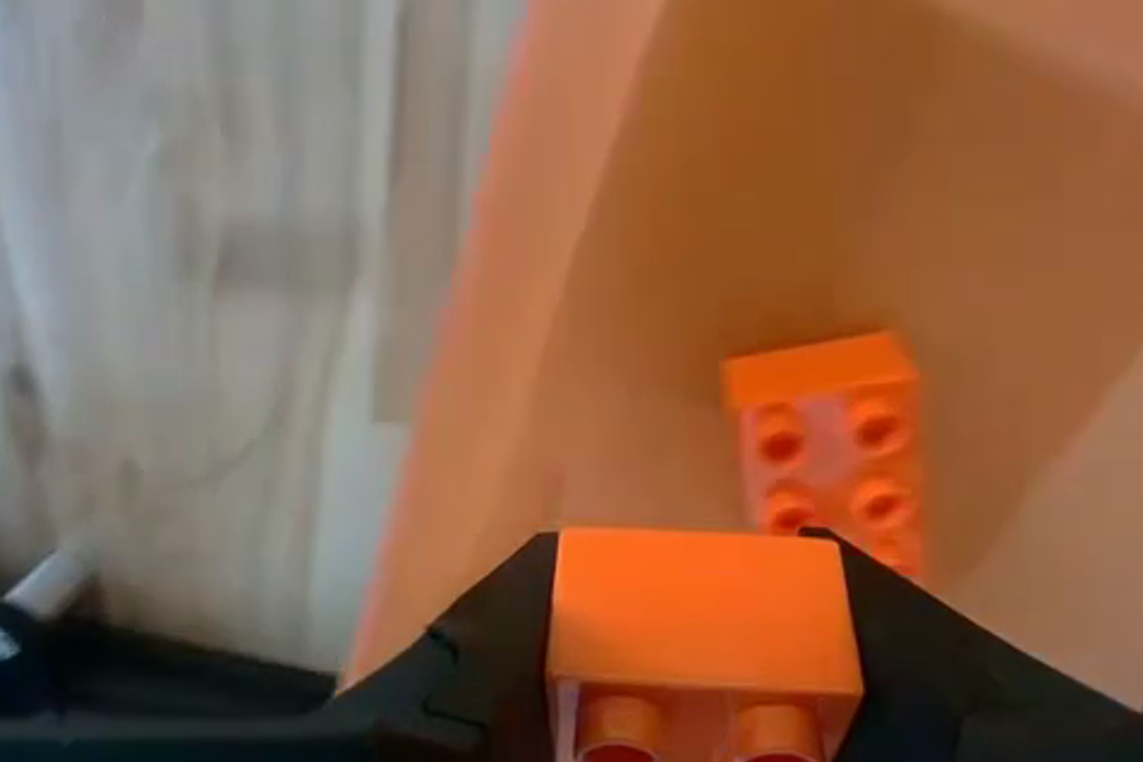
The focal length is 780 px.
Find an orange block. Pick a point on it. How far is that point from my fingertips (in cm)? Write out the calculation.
Where the fingertips would meet: at (681, 574), depth: about 11.0 cm
Orange block: at (703, 662), depth: about 7.6 cm
Forward = object depth - fingertip depth = 7.6 - 11.0 = -3.4 cm
Right of the fingertips: about -0.1 cm
Down from the fingertips: about 0.3 cm
Straight-line distance = sqrt(forward^2 + right^2 + down^2) = sqrt((-3.4)^2 + (-0.1)^2 + 0.3^2) = 3.4 cm
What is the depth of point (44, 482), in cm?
19.5
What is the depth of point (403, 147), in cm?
14.6
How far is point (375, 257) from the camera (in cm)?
15.8
